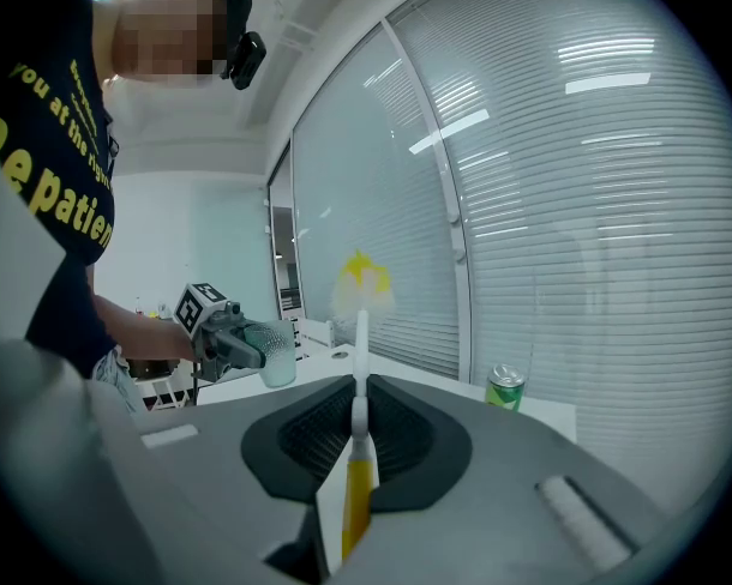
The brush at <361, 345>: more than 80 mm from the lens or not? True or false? true
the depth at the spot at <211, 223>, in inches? ~61.0 in
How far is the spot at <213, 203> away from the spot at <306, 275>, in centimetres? ~163.2 cm
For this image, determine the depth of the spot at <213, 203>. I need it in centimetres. ~153.2 cm
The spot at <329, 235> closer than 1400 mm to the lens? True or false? true
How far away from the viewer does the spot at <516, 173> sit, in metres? ~0.293 m
